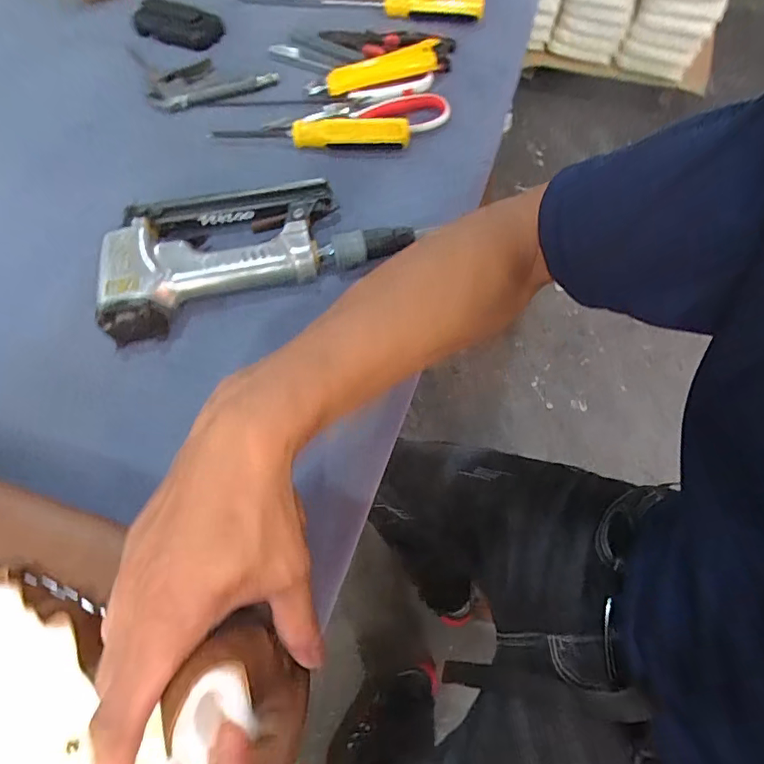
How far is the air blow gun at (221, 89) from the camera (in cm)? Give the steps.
Edge pixels: (146, 97), (279, 83)
Real span ≈ 14.6 cm
Span in pixels = √((279 - 146)² + (97 - 83)²) = 134 px
Focal length ≈ 480 px
Depth = focal length · real span / span in pixels = 480 · 14.6 / 134 = 52.3 cm
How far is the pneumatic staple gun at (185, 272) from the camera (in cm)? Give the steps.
Edge pixels: (109, 336), (413, 228)
Real span ≈ 27.6 cm
Span in pixels = √((413 - 109)² + (336 - 228)²) = 323 px
Depth = focal length · real span / span in pixels = 480 · 27.6 / 323 = 41.0 cm
